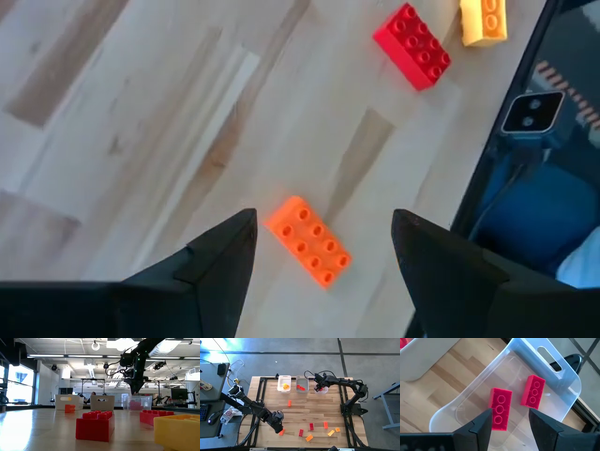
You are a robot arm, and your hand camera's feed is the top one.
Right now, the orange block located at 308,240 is 4 inches from the gripper tips.
